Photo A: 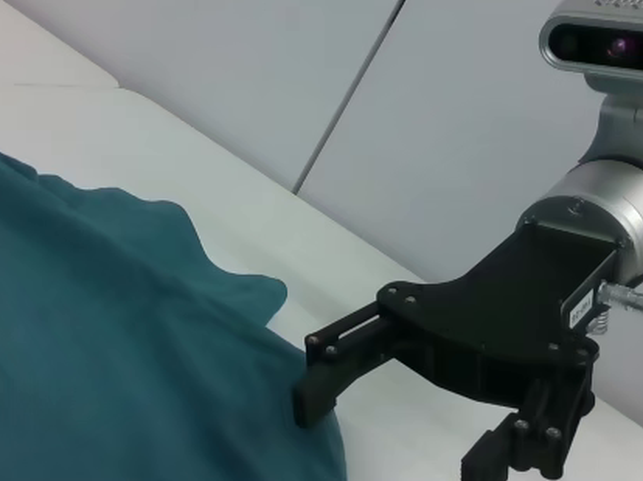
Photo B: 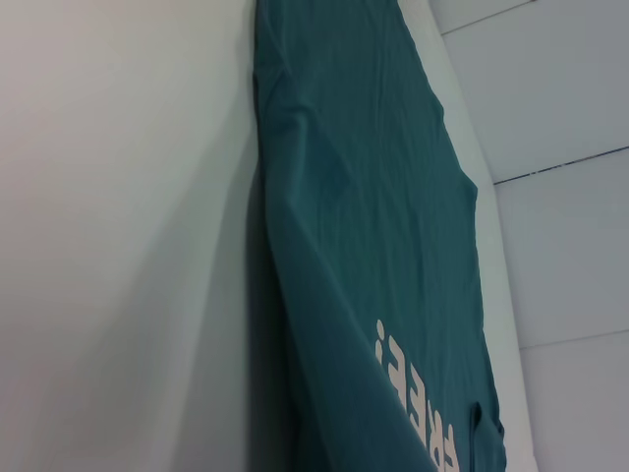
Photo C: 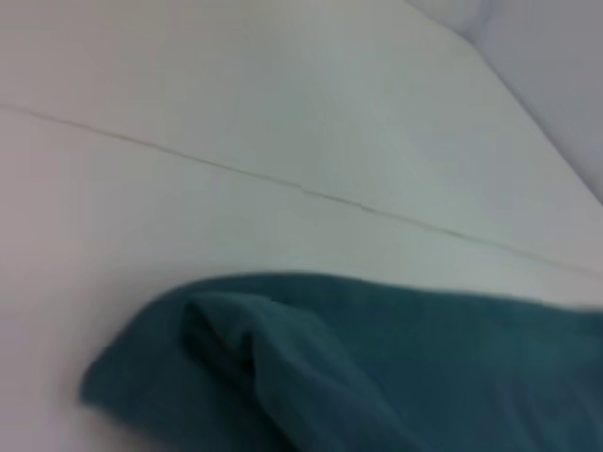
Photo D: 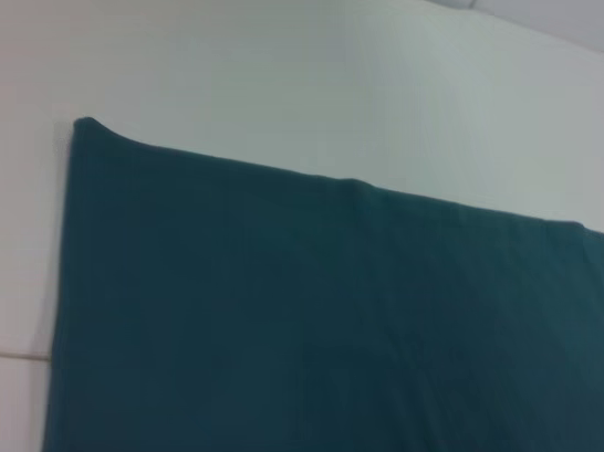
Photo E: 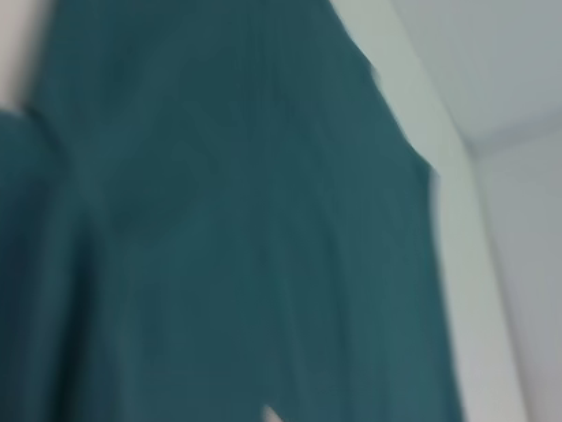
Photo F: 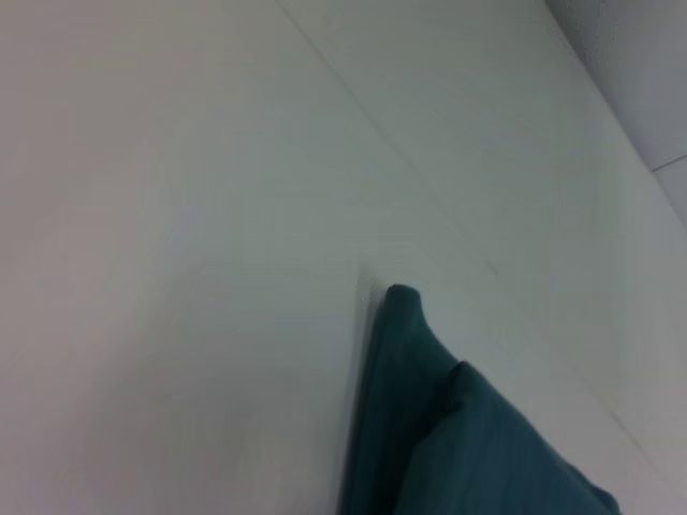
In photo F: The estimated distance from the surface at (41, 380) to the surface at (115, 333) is 2.3 centimeters.
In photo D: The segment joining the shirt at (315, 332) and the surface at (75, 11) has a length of 30.9 centimeters.
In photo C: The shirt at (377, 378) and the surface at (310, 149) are 20.1 centimeters apart.
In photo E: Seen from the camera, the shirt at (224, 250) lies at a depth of 40.1 centimeters.
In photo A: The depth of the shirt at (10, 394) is 36.6 centimeters.
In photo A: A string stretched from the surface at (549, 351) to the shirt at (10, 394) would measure 20.5 centimeters.
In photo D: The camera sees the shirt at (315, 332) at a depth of 34.7 centimeters.
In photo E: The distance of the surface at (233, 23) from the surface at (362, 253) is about 19.5 centimeters.
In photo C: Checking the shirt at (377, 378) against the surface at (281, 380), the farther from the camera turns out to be the shirt at (377, 378).
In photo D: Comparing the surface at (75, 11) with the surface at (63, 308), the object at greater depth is the surface at (75, 11).
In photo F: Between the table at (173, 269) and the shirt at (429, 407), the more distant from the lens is the shirt.
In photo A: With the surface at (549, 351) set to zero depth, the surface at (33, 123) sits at 31.5 centimeters.
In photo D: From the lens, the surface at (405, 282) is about 40.5 centimeters away.
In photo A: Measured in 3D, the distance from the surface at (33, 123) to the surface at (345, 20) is 31.6 centimeters.
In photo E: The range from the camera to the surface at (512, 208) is 121.3 centimeters.
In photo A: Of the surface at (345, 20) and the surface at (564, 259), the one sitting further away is the surface at (345, 20).
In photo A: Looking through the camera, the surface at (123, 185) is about 64.5 centimeters away.
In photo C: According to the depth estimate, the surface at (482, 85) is 94.2 centimeters from the camera.
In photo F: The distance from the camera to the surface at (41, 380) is 14.6 centimeters.
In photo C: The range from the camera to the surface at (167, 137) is 34.8 centimeters.
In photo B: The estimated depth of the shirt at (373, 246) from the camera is 40.6 centimeters.
